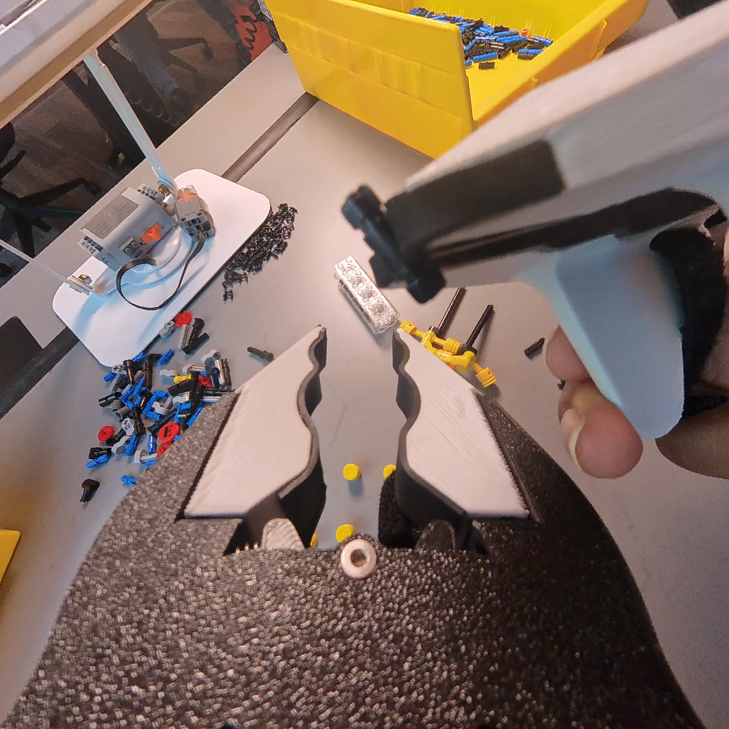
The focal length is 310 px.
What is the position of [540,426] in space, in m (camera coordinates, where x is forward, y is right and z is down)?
(0.187, 0.108, 0.038)

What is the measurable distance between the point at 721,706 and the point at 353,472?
0.615 ft

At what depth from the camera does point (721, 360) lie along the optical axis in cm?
7.1

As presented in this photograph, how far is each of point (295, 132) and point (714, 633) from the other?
1.690ft

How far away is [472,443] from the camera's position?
7.9 cm

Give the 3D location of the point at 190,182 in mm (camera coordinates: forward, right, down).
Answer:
(363, -206, -216)

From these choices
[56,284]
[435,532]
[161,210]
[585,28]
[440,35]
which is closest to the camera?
[435,532]

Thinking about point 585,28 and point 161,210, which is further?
point 161,210

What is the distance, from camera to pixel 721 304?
0.07 meters

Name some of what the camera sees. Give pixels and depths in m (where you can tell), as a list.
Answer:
- grey table (355, 169): 0.314 m
- clear studded brick (365, 295)
- grey motor box (126, 224): 0.286 m

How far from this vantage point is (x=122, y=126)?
1423 millimetres

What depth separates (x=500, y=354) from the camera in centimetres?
20.9

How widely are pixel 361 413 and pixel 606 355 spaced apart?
0.541 ft

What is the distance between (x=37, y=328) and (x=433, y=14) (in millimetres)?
592

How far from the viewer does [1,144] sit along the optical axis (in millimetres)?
1202

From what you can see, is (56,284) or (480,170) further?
(56,284)

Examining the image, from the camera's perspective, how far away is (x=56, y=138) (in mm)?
2101

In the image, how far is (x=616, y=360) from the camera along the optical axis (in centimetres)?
6.3
